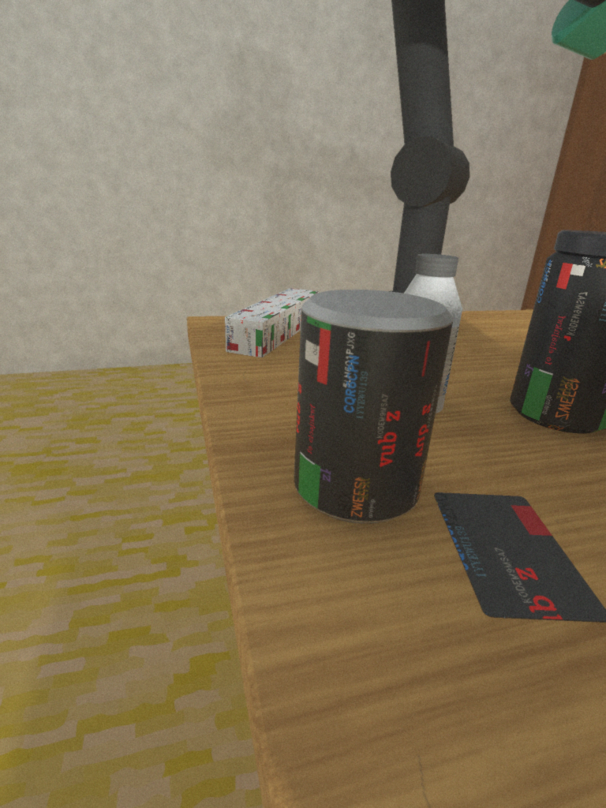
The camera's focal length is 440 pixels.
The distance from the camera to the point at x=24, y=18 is 201.9cm.
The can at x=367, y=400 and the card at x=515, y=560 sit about 10.7cm from each other.
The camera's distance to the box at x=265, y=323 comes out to 46.1cm.
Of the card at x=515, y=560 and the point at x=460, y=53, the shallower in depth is the card at x=515, y=560.
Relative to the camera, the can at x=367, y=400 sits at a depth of 20.1cm.
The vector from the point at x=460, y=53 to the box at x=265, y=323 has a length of 314.7cm.
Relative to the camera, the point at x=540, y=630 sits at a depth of 18.0cm.
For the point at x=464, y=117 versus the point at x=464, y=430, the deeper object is the point at x=464, y=117.
